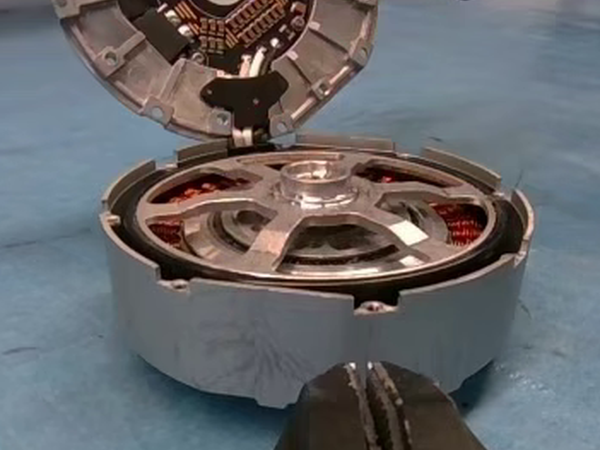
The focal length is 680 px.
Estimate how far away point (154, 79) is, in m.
0.183
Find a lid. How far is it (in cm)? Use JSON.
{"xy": [224, 21], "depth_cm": 18.5}
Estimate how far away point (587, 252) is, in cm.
21.1
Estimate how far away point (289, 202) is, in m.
0.151
